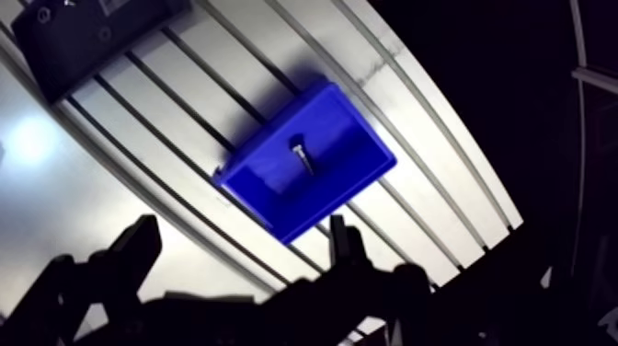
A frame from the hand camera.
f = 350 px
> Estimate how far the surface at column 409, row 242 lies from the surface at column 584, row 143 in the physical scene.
About 166.3 cm.
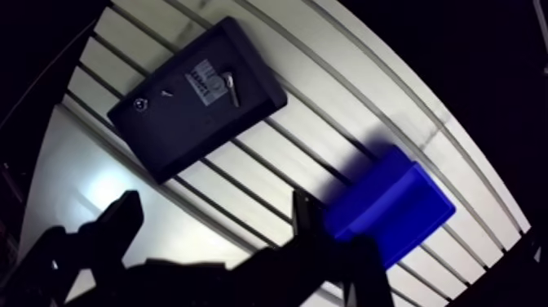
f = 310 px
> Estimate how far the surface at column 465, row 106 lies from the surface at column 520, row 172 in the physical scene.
About 58.4 cm.
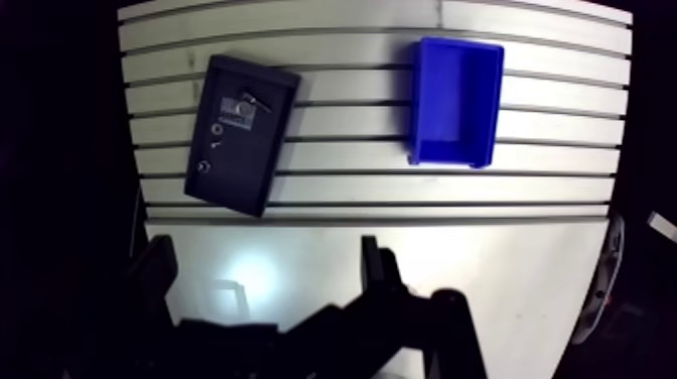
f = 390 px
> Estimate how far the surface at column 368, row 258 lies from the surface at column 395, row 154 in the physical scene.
About 41.0 cm.
